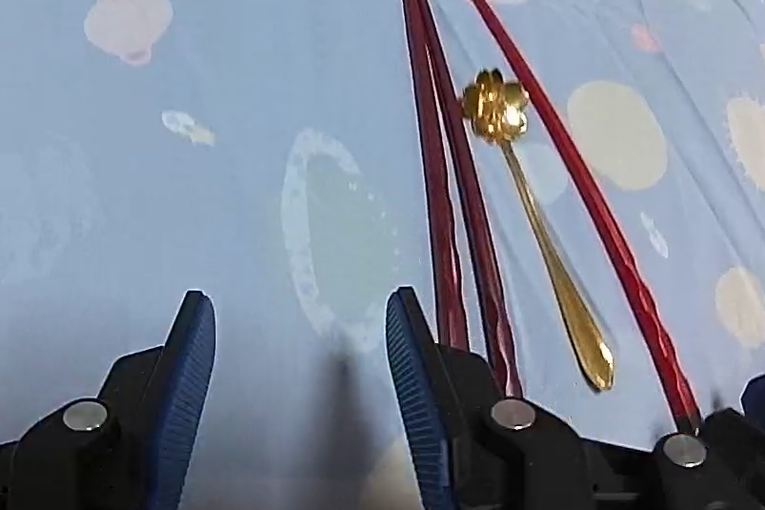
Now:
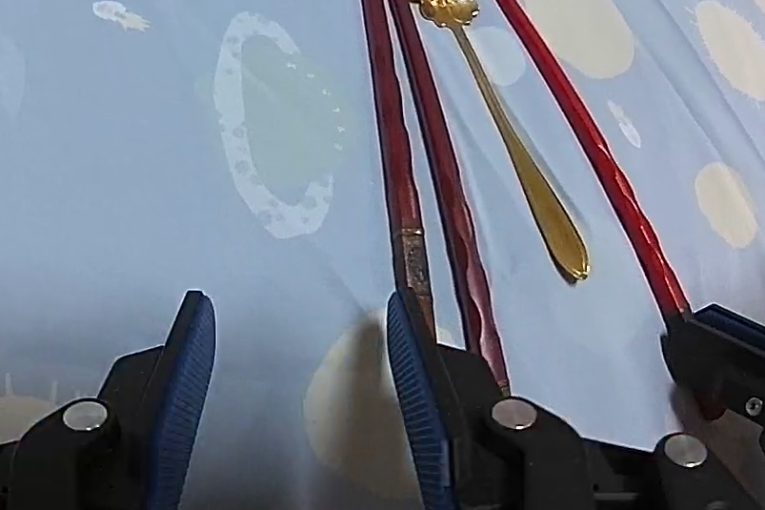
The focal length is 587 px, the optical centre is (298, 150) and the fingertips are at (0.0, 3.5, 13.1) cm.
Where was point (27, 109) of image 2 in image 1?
[100, 224]
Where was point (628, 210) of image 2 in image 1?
[648, 320]
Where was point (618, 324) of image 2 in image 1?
[634, 427]
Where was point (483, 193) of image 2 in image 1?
[523, 312]
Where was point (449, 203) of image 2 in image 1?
[493, 324]
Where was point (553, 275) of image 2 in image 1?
[581, 385]
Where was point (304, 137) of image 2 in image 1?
[364, 260]
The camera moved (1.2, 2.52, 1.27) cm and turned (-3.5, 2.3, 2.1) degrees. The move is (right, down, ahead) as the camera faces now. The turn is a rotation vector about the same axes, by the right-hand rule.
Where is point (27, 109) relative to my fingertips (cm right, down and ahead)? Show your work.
Match in image 1: (100, 224)
Lens distortion: too large to triangulate
Estimated depth ≈ 15.6 cm
Right of the camera ≈ -7.8 cm
Down from the camera ≈ -1.2 cm
Offset = (right, down, depth) − fingertips = (-7.8, -1.2, 15.6) − (0.0, 3.5, 13.1) = (-7.8, -4.7, 2.5) cm
Between the fingers? no
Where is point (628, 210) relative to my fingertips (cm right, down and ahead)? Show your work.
Match in image 1: (648, 320)
Lens distortion: too large to triangulate
Estimated depth ≈ 16.7 cm
Right of the camera ≈ 10.6 cm
Down from the camera ≈ 1.9 cm
Offset = (right, down, depth) − fingertips = (10.6, 1.9, 16.7) − (0.0, 3.5, 13.1) = (10.6, -1.6, 3.6) cm
Between the fingers? no
